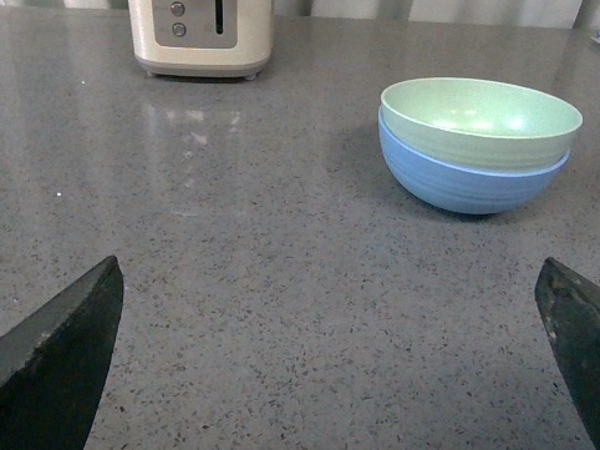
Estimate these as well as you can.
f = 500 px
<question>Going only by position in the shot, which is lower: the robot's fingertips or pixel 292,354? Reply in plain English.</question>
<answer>Pixel 292,354 is lower in the shot.</answer>
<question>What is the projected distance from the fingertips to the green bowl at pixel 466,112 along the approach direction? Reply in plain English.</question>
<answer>In the gripper's forward direction, the gap from the tips to the green bowl at pixel 466,112 measures 30.3 cm.</answer>
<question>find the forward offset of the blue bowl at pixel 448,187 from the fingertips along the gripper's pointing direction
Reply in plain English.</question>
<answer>Counting only the direction the gripper points, the blue bowl at pixel 448,187 is ahead of the jaw tips by 19.6 cm.</answer>
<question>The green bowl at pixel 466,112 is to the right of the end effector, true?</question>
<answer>yes</answer>
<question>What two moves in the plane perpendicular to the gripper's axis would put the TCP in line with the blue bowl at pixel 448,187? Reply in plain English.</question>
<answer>The in-plane displacement from the gripper axis to the blue bowl at pixel 448,187 amounts to 10.2 cm right and 10.1 cm down.</answer>
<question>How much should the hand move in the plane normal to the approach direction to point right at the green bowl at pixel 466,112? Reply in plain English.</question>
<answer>To center the green bowl at pixel 466,112 on the tool axis, the gripper moves 14.7 cm right and 9.5 cm down.</answer>
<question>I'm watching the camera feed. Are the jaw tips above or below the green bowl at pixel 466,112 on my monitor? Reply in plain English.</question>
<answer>In the camera image, the jaw tips are below the green bowl at pixel 466,112.</answer>
